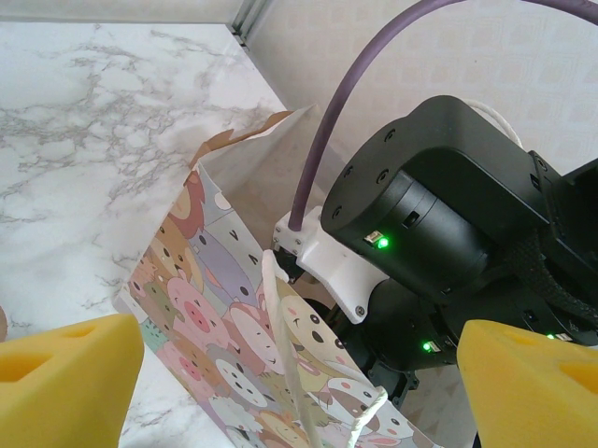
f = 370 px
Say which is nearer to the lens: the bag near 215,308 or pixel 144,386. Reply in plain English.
The bag near 215,308.
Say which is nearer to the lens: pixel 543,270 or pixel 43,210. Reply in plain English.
Pixel 543,270.
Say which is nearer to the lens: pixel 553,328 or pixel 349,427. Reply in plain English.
Pixel 553,328.
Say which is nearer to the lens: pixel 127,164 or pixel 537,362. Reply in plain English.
Pixel 537,362.
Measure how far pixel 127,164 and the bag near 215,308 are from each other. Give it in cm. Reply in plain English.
About 30 centimetres apart.
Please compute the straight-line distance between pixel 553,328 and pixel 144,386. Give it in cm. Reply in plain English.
approx 35 centimetres
